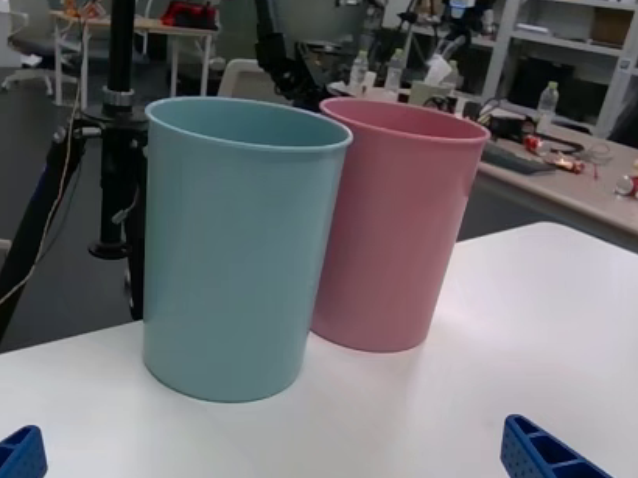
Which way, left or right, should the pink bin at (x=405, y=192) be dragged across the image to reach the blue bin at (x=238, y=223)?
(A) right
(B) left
(B) left
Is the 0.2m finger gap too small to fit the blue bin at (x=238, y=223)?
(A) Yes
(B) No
(B) No
